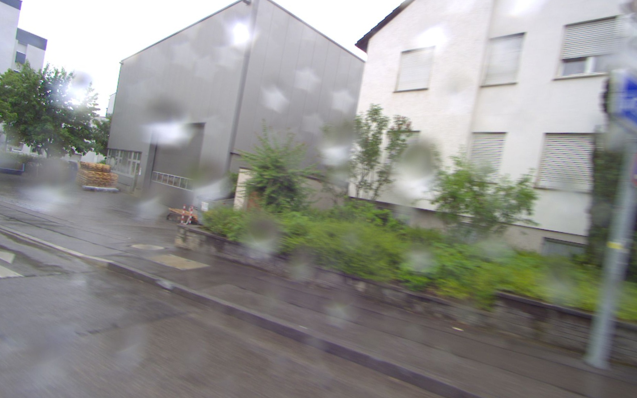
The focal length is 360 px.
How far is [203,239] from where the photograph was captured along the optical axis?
8.02 metres

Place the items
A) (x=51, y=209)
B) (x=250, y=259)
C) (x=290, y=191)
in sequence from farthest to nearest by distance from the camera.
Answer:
1. (x=51, y=209)
2. (x=290, y=191)
3. (x=250, y=259)

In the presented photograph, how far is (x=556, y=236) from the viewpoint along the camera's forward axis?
902cm

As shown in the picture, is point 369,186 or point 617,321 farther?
point 369,186

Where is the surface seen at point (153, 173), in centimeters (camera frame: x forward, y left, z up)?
(2535, 1176, 174)

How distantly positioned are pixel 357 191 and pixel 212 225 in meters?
4.80

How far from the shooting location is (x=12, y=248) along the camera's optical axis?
6881 millimetres

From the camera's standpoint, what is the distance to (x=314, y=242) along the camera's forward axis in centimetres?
665

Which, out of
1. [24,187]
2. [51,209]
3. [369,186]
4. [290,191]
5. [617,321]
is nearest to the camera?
[617,321]

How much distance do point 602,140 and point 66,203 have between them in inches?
774

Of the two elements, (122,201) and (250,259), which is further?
(122,201)

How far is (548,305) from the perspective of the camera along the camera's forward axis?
4683 millimetres

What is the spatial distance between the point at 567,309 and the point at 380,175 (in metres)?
7.67

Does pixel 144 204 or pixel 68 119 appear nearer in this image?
pixel 144 204

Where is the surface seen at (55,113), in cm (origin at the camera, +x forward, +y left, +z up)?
(3294, 2435, 758)

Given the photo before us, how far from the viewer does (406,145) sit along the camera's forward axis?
33.9 feet

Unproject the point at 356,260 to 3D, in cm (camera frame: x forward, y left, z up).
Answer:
(612, -65, -102)

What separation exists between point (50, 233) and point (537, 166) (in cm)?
1257

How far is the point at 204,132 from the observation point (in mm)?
19233

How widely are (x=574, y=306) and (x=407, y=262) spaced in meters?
2.39

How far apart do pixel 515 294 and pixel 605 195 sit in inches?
126

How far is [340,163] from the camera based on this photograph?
11.0 meters

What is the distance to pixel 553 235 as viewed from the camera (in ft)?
29.8
